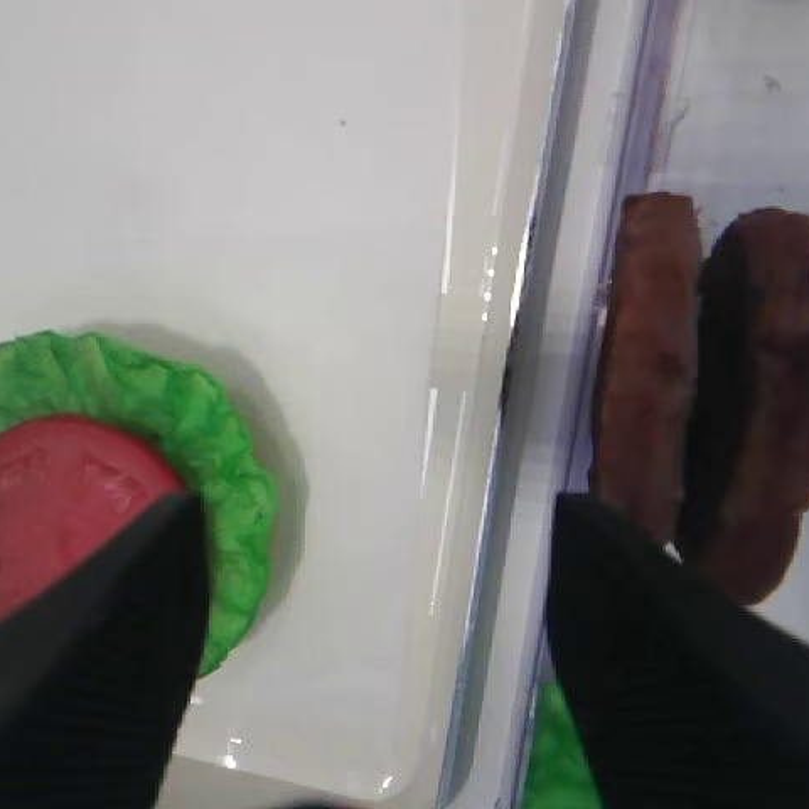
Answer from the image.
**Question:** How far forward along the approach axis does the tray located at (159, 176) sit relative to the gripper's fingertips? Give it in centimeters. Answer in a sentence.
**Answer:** Ignoring sideways offset, the tray located at (159, 176) is ahead of the fingertips along the approach axis by 16.9 centimeters.

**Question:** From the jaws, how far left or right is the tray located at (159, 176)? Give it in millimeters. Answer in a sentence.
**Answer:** The arm's lateral step to align the jaws with the tray located at (159, 176) is 70 millimeters to the left.

